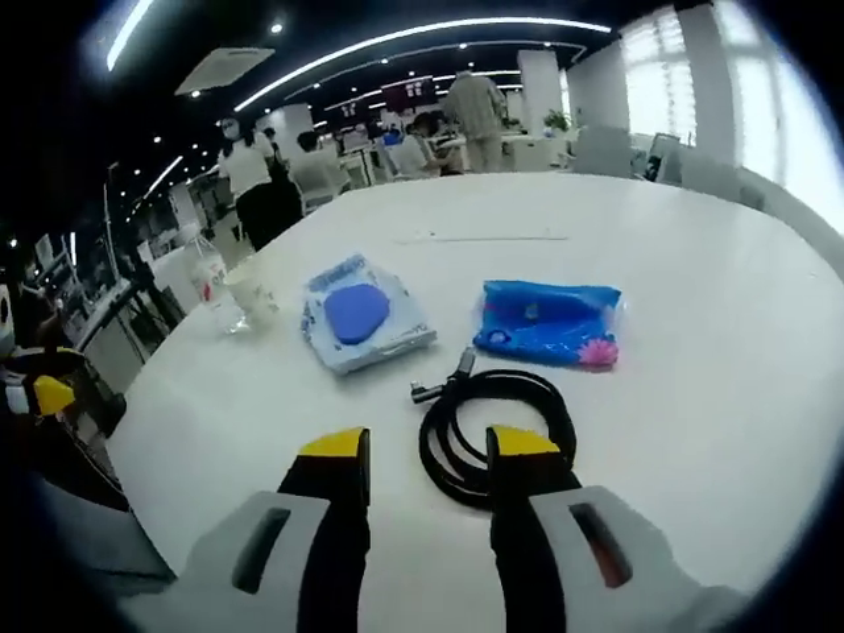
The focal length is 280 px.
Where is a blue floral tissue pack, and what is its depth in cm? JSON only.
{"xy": [361, 317], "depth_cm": 30.2}
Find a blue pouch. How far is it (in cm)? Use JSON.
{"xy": [543, 323], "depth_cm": 23.9}
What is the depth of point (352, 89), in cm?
405.2
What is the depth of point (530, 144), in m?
2.387
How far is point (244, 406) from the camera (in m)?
0.234
